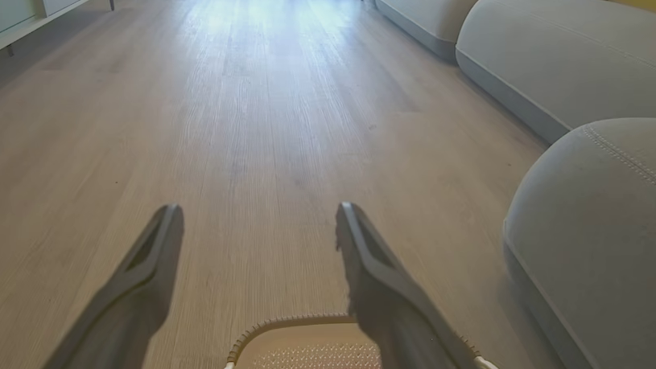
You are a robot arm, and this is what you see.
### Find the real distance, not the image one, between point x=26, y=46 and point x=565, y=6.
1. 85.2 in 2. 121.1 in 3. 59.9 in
1

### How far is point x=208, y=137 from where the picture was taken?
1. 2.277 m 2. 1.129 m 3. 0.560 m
2

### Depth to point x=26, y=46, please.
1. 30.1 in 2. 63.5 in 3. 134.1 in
2

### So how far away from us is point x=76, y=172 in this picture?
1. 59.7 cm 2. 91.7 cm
2

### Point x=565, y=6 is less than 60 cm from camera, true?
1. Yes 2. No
2

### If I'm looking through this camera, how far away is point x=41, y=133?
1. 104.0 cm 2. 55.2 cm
1

